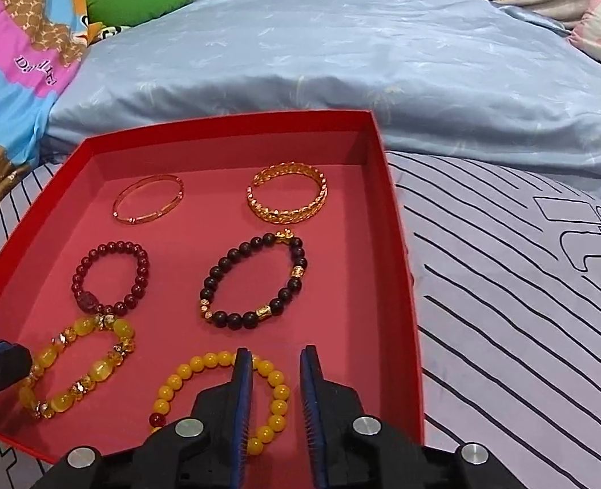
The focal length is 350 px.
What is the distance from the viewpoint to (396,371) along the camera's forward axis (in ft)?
0.448

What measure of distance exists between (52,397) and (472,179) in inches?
12.96

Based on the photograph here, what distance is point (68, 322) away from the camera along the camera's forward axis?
187 mm

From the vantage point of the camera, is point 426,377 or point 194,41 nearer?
point 426,377

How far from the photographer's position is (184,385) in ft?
0.515

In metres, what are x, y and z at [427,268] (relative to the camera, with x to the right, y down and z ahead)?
(0.075, 0.013, 0.200)

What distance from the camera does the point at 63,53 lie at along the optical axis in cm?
47.3

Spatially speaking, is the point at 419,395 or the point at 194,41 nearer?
the point at 419,395

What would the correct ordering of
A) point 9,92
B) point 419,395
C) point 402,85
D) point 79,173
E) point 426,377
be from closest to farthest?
point 419,395 < point 426,377 < point 79,173 < point 402,85 < point 9,92

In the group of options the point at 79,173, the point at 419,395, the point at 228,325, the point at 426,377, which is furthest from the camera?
the point at 79,173

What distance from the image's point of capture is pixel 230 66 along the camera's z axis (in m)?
0.370

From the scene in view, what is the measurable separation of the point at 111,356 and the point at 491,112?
0.395 metres

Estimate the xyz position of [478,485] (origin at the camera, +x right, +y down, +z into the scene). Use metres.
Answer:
(0.039, 0.049, 0.055)

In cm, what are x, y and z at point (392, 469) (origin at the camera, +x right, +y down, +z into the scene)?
(2.1, 4.7, 6.2)

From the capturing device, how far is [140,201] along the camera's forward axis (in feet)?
0.859

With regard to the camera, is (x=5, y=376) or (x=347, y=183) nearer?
(x=5, y=376)

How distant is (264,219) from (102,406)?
15.3cm

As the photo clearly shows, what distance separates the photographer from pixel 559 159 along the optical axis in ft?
1.058

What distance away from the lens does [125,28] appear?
0.733 m

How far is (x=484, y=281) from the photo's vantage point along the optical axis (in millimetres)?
191

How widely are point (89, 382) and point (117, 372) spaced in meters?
0.017

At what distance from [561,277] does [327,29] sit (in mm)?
466

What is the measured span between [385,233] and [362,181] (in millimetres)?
82
